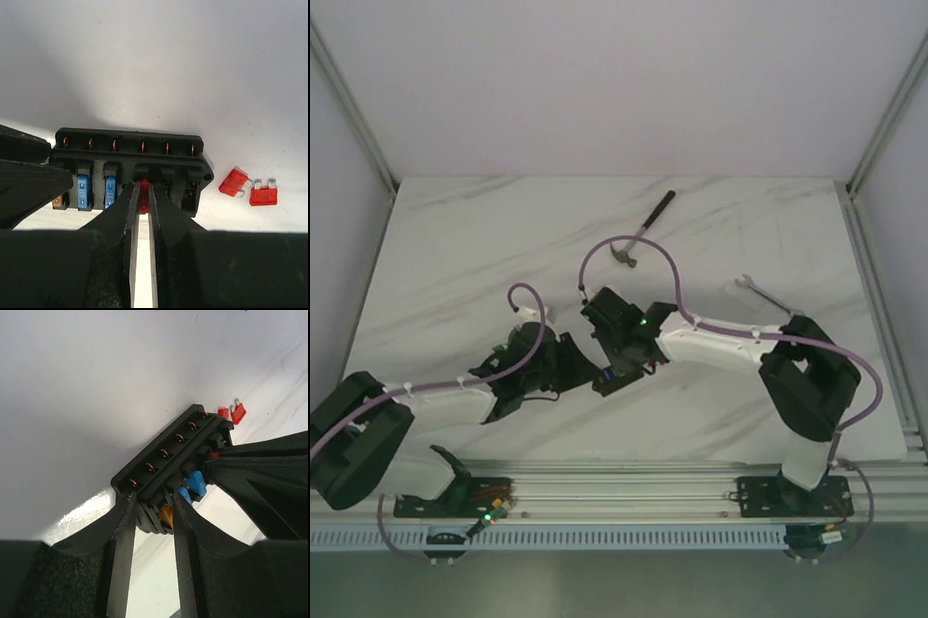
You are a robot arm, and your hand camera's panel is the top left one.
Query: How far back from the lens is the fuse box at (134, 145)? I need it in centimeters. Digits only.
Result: 16
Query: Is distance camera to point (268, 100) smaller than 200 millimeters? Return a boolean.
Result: True
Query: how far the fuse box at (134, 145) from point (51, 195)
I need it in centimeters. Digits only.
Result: 6
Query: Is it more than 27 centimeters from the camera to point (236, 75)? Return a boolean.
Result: False
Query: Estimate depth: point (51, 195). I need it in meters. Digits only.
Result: 0.13
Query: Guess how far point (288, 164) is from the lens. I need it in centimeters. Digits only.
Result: 18
